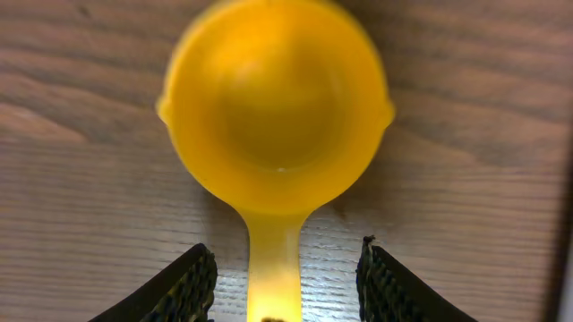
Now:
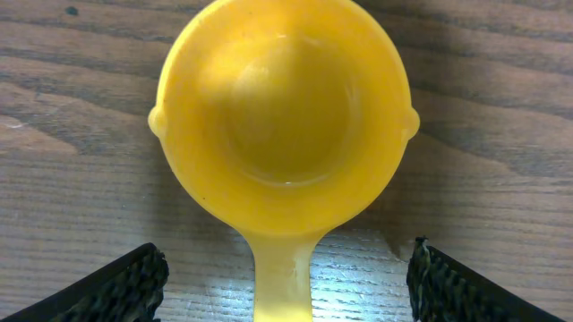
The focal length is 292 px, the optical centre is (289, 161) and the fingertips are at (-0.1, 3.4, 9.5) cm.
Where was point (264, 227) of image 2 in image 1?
[259, 207]
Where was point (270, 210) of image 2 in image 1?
[264, 192]
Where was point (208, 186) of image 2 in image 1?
[208, 169]
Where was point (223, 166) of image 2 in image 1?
[221, 153]
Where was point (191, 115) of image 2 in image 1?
[194, 107]
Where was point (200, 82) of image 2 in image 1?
[203, 77]
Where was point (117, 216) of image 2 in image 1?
[122, 200]
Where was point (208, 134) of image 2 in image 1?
[208, 124]
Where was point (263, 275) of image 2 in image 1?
[257, 249]
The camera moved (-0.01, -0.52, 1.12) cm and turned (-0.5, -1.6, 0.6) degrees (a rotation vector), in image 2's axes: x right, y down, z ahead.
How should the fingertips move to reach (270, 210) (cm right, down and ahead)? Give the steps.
In image 1: (264, 192)
Lens distortion: small
Corrected for the turn = (264, 192) rotated by (0.5, 1.6, -0.6) degrees = (273, 190)
Disparity in y = 190 − 210 = -20 px
Pixels from centre = 190 − 161 = 29 px
Depth = (focal length × move down − pixels from centre × move ahead) ÷ disparity = (292 × (-0.52) − 29 × 1.12) ÷ (-20) = (-151.84 − 32.48) ÷ (-20) = -184.32 ÷ (-20) = 9.2 cm
Right of the camera = (x − centre x) × depth ÷ focal length = (270 − 289) × 9.2 ÷ 292 = -0.6 cm
Down from the camera = (y − centre y) × depth ÷ focal length = (210 − 161) × 9.2 ÷ 292 = 1.5 cm
From the fingertips = (right, down, depth) − fingertips = (-0.6, 1.5, 9.2) − (-0.1, 3.4, 9.5) = (-0.5, -1.9, -0.3) cm
Between the fingers? maybe
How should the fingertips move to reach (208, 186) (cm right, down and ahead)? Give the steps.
In image 1: (208, 169)
Lens distortion: small
Corrected for the turn = (208, 169) rotated by (0.5, 1.6, -0.6) degrees = (217, 167)
Disparity in y = 167 − 186 = -19 px
Pixels from centre = 167 − 161 = 6 px
Depth = (focal length × move down − pixels from centre × move ahead) ÷ disparity = (292 × (-0.52) − 6 × 1.12) ÷ (-19) = (-151.84 − 6.72) ÷ (-19) = -158.56 ÷ (-19) = 8.3 cm
Right of the camera = (x − centre x) × depth ÷ focal length = (208 − 289) × 8.3 ÷ 292 = -2.3 cm
Down from the camera = (y − centre y) × depth ÷ focal length = (186 − 161) × 8.3 ÷ 292 = 0.7 cm
From the fingertips = (right, down, depth) − fingertips = (-2.3, 0.7, 8.3) − (-0.1, 3.4, 9.5) = (-2.2, -2.7, -1.2) cm
Between the fingers? no
